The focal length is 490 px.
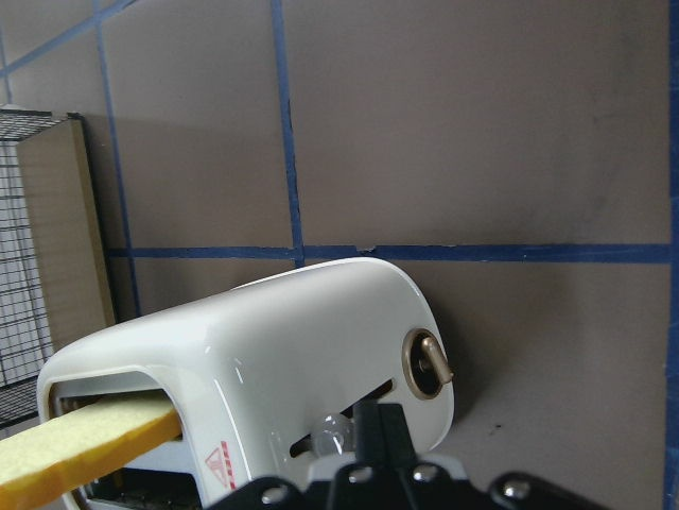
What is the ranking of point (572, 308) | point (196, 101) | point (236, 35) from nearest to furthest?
point (572, 308), point (236, 35), point (196, 101)

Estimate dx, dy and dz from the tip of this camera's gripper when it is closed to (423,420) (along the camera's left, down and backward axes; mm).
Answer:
(-34, 34, -115)

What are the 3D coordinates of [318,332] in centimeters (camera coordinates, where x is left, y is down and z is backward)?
(1.1, 3.7, -23.7)

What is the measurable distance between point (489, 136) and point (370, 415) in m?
0.19

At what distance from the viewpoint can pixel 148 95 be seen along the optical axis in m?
0.46

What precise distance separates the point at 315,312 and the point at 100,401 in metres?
0.14

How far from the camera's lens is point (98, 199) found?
1.803 ft

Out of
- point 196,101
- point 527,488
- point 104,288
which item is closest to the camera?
point 527,488

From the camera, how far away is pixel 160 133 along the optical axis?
0.46m

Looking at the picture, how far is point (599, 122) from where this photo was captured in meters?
0.25

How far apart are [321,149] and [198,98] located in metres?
0.14

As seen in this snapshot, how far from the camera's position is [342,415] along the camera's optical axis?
20.7 centimetres

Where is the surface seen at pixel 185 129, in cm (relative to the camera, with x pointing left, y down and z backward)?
(13.9, -11.2, -43.9)

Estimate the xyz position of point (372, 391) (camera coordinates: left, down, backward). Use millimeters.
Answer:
(-15, 68, -246)

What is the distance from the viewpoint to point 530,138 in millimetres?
268

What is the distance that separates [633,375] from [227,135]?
33.2cm

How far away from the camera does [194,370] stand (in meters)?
0.21

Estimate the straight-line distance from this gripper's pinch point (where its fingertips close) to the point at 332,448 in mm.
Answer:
38

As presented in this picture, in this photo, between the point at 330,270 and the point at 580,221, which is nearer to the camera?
the point at 580,221

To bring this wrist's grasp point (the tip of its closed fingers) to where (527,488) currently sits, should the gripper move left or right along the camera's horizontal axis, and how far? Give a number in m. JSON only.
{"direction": "right", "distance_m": 0.027}

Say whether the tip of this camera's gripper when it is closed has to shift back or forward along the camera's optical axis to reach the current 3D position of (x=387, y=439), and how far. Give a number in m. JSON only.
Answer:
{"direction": "back", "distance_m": 0.029}

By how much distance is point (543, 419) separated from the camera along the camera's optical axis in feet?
0.95

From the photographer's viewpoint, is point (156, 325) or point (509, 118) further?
point (509, 118)

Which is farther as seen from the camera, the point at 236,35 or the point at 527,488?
the point at 236,35

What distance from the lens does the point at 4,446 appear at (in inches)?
9.37

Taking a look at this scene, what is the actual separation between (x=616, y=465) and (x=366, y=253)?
193mm

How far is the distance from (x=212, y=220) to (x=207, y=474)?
0.26 meters
